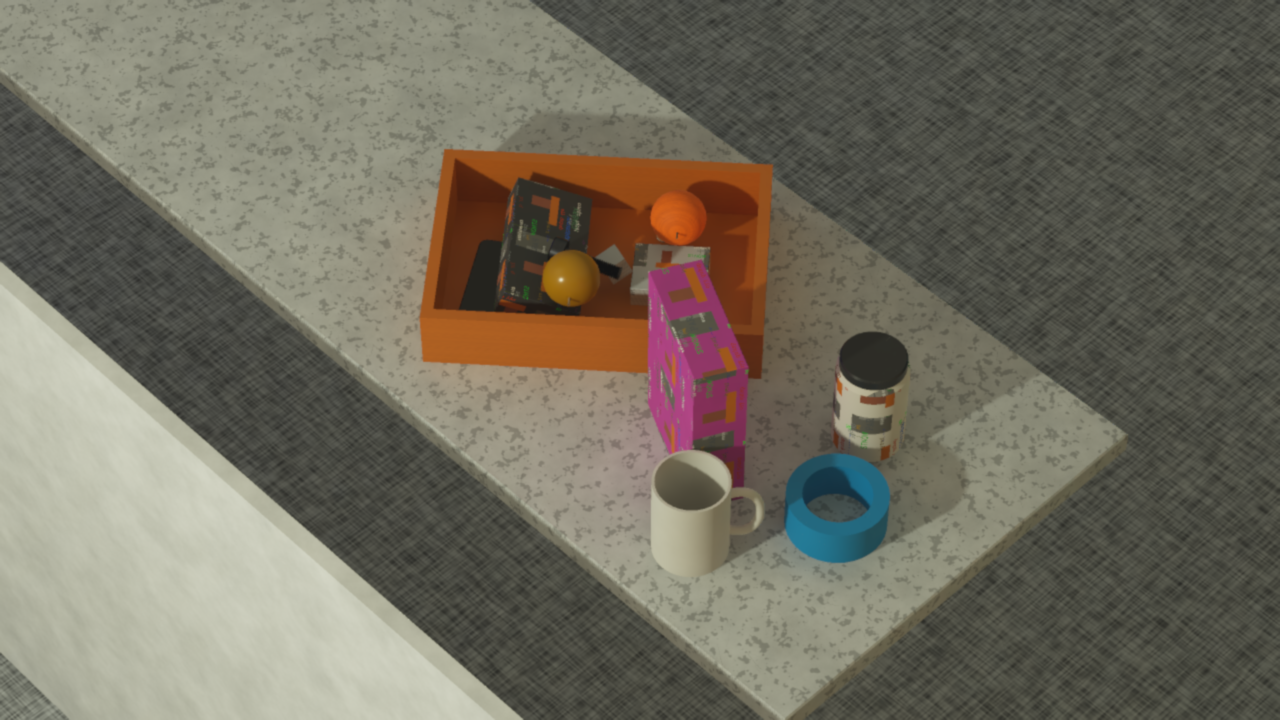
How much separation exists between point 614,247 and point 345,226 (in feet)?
1.08

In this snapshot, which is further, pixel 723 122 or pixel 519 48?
pixel 723 122

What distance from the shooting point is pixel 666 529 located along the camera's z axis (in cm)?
343.2

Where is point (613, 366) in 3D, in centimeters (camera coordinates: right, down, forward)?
(-3.0, 0.7, 365.9)

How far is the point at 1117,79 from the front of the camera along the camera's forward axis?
507.9cm

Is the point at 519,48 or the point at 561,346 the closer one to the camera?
the point at 561,346

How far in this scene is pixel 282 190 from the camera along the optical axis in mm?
3847

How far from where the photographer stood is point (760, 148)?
4.98 m

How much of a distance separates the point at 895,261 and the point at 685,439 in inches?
55.55

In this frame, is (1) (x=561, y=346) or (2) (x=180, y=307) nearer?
(1) (x=561, y=346)

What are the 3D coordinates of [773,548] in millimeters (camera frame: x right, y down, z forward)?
(143, 202, 3506)

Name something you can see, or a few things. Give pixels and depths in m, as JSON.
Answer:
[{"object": "cube", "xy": [616, 260], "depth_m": 3.705}]

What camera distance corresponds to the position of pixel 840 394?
351.8 cm

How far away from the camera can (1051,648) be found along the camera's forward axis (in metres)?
4.38

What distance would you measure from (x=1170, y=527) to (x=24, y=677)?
1568mm

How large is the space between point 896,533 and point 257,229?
846 mm

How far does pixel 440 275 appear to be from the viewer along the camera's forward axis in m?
3.69

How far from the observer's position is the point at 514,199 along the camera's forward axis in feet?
12.30
